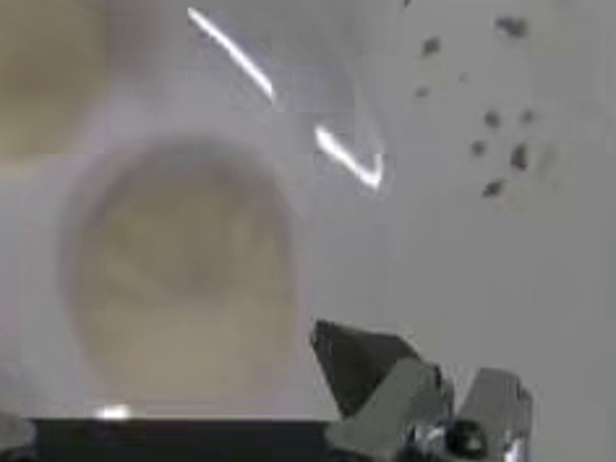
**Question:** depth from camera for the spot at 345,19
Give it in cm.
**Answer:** 34

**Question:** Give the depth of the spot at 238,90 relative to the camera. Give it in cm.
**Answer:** 31

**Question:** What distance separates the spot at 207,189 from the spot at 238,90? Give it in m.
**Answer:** 0.04

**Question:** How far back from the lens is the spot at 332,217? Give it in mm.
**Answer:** 330

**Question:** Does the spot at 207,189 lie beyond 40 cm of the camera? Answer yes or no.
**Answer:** No

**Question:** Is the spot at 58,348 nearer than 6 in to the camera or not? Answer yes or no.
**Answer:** No

